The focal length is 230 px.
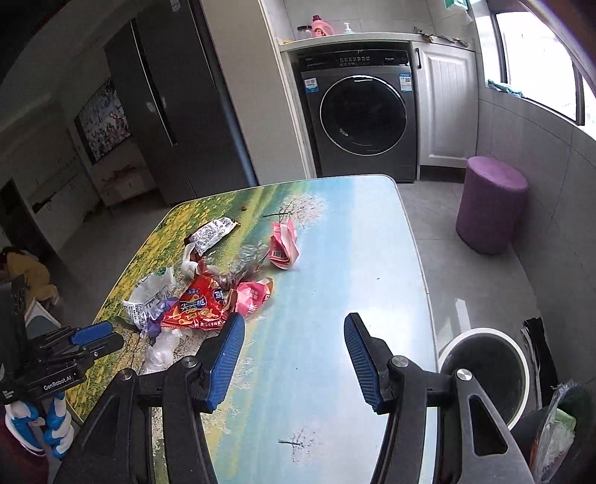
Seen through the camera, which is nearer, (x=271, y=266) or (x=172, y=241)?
(x=271, y=266)

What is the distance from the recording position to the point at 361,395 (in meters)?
0.18

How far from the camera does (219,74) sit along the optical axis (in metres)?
0.93

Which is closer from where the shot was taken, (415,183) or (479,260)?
(479,260)

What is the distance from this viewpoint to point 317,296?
0.882 feet

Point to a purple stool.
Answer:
[492, 203]

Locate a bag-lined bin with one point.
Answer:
(559, 428)

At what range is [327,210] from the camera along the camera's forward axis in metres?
0.39

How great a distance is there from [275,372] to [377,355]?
0.16 meters

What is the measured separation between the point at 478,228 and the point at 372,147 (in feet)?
2.39

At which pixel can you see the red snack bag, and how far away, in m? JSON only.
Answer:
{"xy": [197, 309], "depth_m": 0.258}

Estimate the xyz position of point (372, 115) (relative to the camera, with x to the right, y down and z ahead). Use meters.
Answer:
(0.416, -0.765, 1.001)

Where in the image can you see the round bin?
[488, 372]

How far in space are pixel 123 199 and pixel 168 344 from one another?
3.13 metres

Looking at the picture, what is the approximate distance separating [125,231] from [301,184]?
85.69 inches

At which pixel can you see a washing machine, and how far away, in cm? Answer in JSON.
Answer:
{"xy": [361, 119], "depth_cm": 103.4}

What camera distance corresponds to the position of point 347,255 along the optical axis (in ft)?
1.00

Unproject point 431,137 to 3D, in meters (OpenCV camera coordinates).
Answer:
(0.798, -0.710, 1.020)

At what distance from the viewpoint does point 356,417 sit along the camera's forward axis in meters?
0.16

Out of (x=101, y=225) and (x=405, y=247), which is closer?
(x=405, y=247)

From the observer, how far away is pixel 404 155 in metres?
1.12

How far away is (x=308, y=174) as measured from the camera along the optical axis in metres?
1.33
